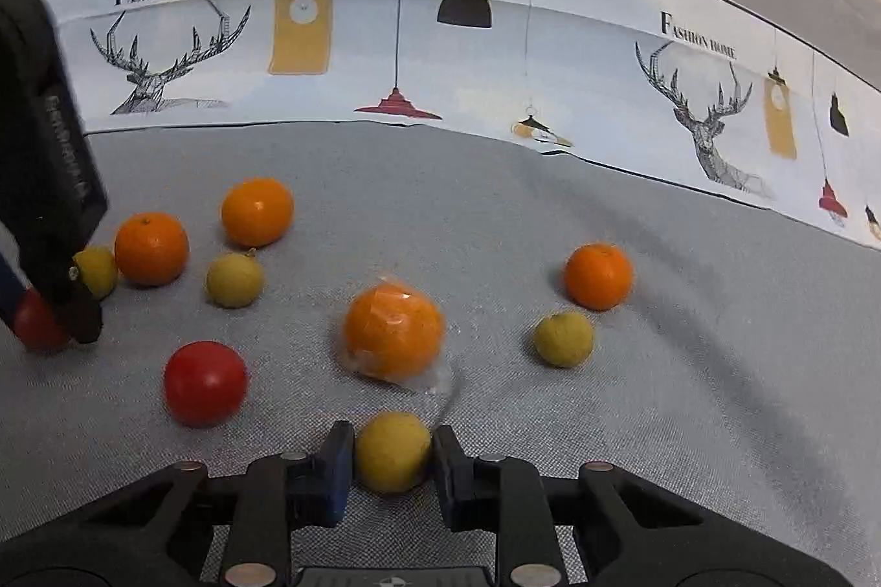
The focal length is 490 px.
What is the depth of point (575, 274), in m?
0.236
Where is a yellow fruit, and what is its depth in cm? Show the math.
Pixel: (393, 451)
Endpoints: (393, 411), (393, 494)
Apparent span = 494 − 411 = 83 px
True span ≈ 2.3 cm
Distance = focal length × true span / apparent span = 490 × 2.3 / 83 = 13.6 cm
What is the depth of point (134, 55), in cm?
41.4
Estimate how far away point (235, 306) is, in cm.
20.3
